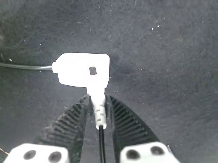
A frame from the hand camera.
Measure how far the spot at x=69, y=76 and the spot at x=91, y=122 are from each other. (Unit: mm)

The distance is about 78 mm.

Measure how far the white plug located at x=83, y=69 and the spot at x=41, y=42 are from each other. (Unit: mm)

The distance is about 52 mm.

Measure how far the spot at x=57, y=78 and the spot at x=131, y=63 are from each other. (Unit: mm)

The distance is about 84 mm.

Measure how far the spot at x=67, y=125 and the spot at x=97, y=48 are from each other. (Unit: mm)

The distance is about 85 mm.

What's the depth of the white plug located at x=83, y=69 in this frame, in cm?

About 15 cm.

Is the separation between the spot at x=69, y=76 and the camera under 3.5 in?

No

